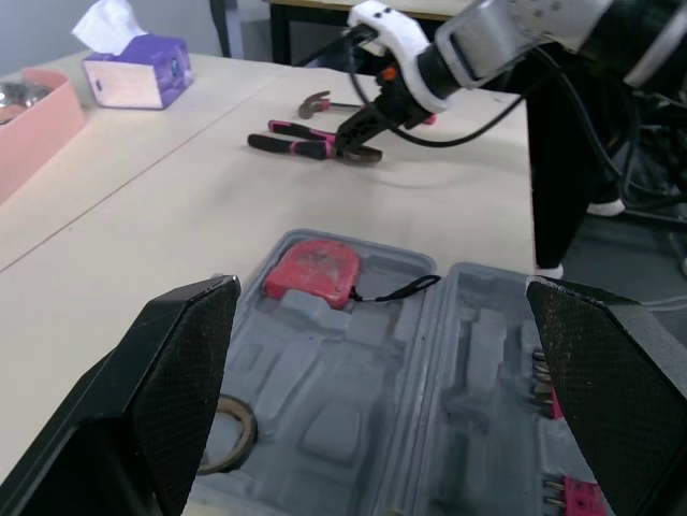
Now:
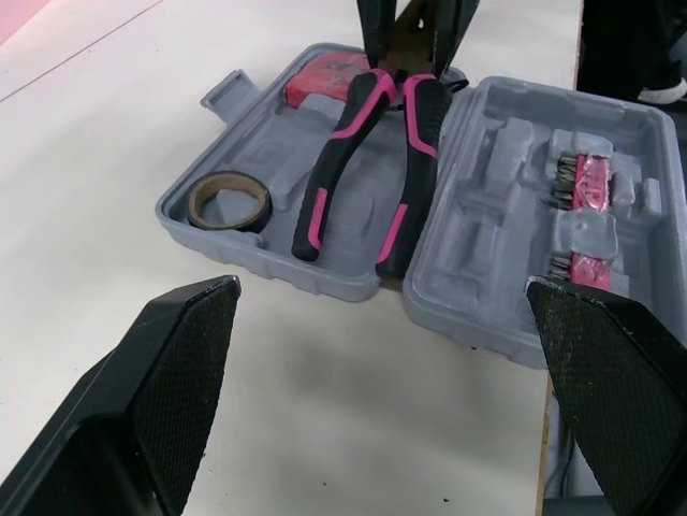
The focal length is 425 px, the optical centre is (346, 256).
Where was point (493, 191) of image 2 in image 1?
[476, 396]
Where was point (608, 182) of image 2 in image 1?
hidden
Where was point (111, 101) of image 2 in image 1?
[87, 295]
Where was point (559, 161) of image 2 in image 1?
[533, 357]
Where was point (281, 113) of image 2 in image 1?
[261, 308]
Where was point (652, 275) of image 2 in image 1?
hidden
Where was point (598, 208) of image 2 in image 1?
hidden
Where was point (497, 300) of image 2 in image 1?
out of view
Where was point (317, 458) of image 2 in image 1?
out of view
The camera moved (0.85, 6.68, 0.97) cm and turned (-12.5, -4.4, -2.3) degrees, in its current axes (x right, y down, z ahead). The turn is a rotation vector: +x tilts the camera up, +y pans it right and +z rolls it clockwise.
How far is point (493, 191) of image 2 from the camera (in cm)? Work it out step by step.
In image 1: (476, 396)
Lens distortion: small
With the camera's turn undone = (476, 396) rotated by (12.5, 4.4, 2.3) degrees = (502, 306)
Shift in y = 306 - 191 = 115 px
Pixels from centre = 306 - 256 = 50 px
Depth = (focal length × move down - pixels from centre × move ahead) / shift = (425 × 6.68 - 50 × 0.97) / 115 = (2839 - 48.5) / 115 = 2790.5 / 115 = 24.3 cm
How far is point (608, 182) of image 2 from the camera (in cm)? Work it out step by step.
In image 1: hidden, so can't triangulate
Estimated depth ≈ 23.8 cm
